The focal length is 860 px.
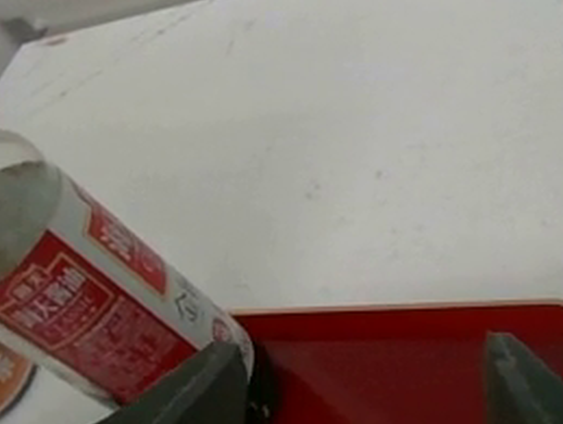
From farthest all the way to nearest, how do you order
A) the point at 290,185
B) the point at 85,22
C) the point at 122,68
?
the point at 85,22 > the point at 122,68 > the point at 290,185

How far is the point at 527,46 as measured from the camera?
47.0 centimetres

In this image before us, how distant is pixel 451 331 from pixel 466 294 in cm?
2.3

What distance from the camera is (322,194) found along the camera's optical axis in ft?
1.597

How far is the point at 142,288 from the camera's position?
0.338 meters

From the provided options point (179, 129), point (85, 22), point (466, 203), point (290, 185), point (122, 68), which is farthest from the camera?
point (85, 22)

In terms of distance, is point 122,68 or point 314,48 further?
point 122,68

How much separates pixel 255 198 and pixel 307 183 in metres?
0.036

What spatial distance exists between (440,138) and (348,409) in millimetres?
162

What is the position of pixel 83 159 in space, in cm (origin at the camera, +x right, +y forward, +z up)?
(-14.3, 65.5, 3.8)

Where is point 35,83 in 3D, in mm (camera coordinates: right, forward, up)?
(-212, 785, 112)

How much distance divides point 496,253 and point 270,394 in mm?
128

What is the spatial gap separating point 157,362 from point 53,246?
0.068m

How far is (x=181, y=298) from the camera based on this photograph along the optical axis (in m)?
0.357

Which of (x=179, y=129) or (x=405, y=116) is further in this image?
(x=179, y=129)

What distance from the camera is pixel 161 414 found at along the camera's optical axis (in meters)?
0.106

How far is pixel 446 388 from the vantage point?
1.194 feet

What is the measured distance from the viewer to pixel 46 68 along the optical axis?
0.790m

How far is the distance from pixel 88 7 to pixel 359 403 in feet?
1.917

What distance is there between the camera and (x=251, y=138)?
0.559m

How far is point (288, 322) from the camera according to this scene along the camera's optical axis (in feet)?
1.408

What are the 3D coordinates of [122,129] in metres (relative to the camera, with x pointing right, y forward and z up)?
(-0.115, 0.652, 0.060)

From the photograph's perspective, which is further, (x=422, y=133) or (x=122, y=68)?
(x=122, y=68)
